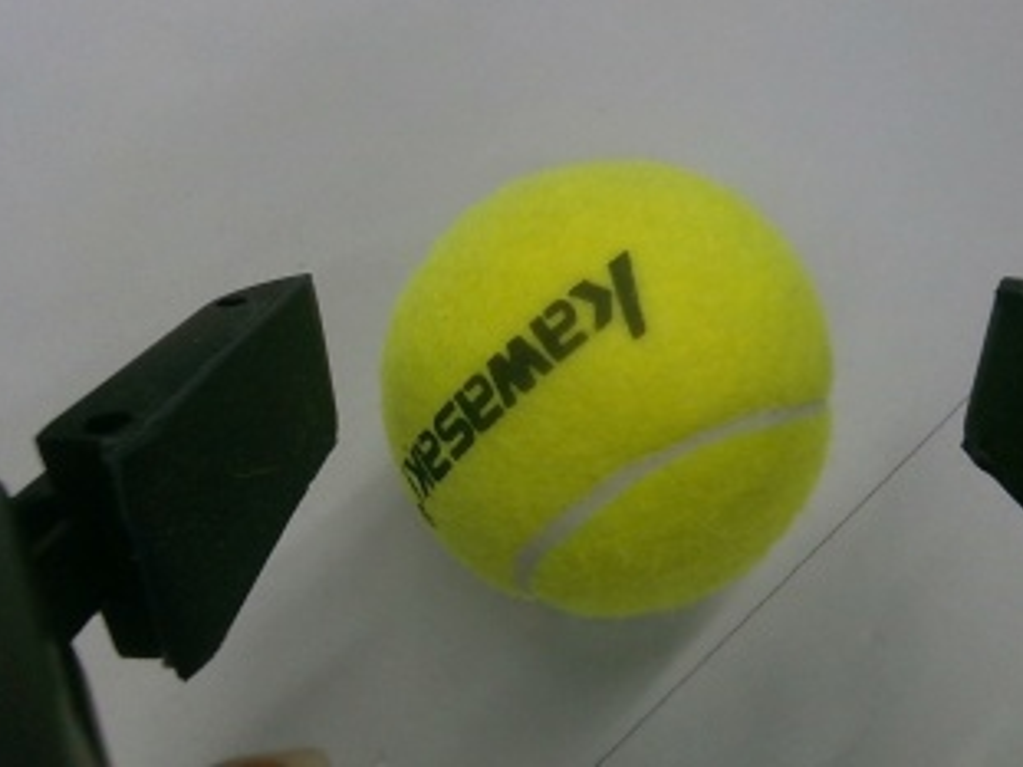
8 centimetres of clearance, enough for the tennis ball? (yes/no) yes
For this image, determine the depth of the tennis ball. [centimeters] In camera coordinates, the tennis ball has a depth of 7.6 centimetres.
